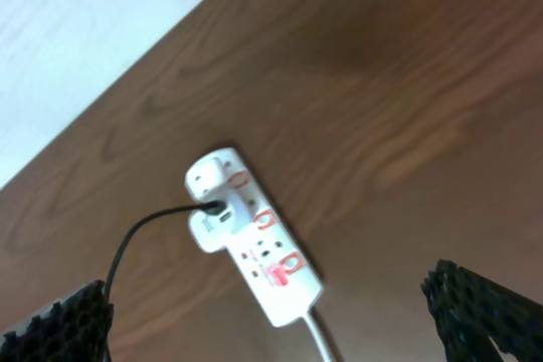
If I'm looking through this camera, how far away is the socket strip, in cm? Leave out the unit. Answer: 35.0
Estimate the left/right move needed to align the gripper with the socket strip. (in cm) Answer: right 0.3
